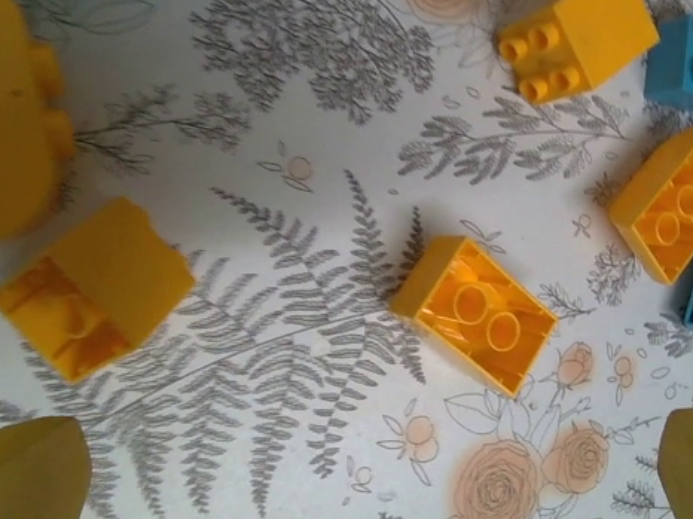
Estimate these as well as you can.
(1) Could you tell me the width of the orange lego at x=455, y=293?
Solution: 0.030 meters
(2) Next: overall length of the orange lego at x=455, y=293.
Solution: 0.051 meters
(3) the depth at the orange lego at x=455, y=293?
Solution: 0.184 meters
